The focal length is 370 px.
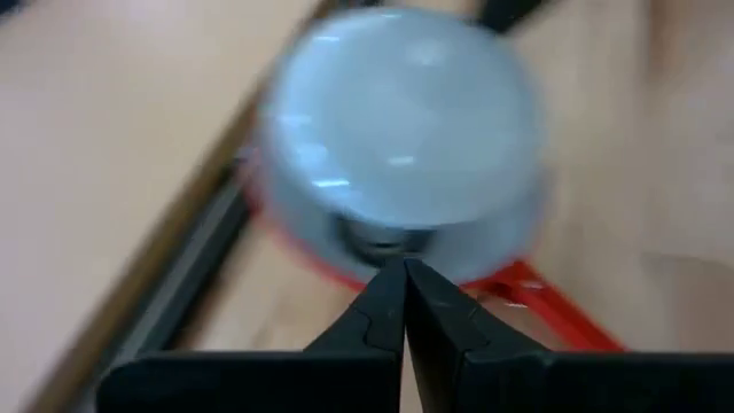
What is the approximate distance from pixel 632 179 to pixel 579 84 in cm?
10.6

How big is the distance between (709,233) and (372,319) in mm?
268

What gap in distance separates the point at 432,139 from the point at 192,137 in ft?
1.088

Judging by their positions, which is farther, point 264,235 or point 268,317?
point 264,235

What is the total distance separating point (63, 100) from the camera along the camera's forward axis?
49.1 centimetres

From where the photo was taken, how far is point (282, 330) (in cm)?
25.6

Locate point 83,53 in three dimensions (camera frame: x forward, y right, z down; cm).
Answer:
(56.1, -43.9, -23.9)

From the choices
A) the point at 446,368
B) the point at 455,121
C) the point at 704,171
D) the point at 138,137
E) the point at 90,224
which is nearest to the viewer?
the point at 446,368

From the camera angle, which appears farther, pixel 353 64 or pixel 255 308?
pixel 255 308

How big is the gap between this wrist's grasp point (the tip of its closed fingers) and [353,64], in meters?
0.081

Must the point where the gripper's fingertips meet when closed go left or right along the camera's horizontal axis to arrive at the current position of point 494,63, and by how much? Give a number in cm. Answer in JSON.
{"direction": "right", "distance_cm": 3.8}

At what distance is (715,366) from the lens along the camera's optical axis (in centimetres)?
3.4

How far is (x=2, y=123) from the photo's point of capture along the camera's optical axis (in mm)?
491

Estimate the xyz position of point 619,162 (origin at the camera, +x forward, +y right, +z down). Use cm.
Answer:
(27.1, 18.4, -3.5)

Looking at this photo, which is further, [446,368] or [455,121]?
[455,121]

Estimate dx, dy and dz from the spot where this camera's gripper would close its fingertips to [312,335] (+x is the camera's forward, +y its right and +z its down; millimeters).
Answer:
(141, -49, 66)

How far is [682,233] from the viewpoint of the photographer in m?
0.234

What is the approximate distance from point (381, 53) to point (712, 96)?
0.300 metres

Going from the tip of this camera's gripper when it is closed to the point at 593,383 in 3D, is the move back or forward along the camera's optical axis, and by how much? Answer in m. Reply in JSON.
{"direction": "back", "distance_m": 0.075}

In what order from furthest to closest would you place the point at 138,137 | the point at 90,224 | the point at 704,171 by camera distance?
the point at 138,137, the point at 90,224, the point at 704,171

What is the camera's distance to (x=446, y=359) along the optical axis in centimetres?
6.6

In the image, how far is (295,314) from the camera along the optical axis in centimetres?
26.1

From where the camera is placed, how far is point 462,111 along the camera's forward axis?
137 millimetres

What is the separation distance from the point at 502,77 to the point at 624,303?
0.167 metres

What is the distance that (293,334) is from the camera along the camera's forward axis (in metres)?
0.254

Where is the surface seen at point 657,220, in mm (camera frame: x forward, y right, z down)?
(242, 189, 7)

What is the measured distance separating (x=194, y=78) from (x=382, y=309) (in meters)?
0.472
